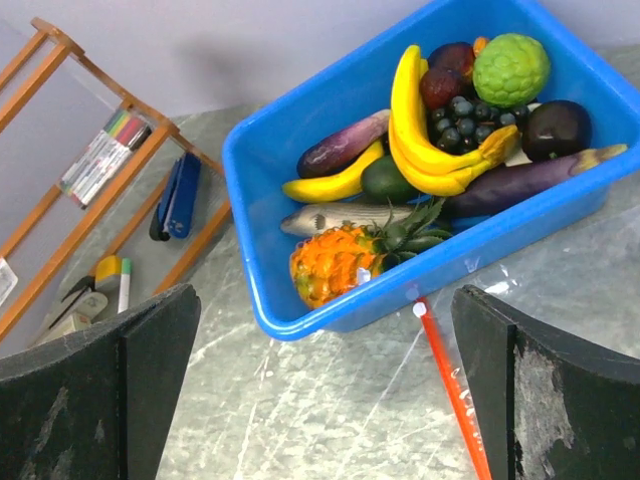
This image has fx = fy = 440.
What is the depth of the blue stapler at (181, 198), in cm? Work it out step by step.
Actual size ≈ 5.2 cm
Endpoints: (162, 193), (193, 202)
Size in pixels = √((193 - 162)² + (202 - 193)²) = 32 px
Depth = focal length × actual size / size in pixels = 440 × 5.2 / 32 = 71.5 cm
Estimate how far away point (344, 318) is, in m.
0.448
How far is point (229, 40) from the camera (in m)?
0.674
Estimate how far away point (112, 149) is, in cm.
59.5
